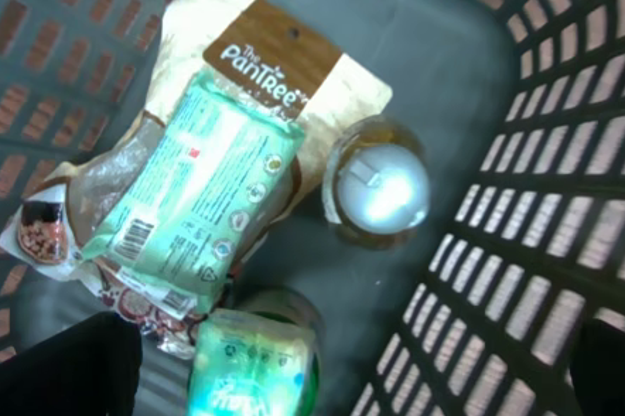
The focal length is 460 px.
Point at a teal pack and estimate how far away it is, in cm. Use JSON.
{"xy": [168, 234], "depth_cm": 26.2}
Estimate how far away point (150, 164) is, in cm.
25.6
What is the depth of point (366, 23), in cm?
31.8
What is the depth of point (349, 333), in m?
0.32
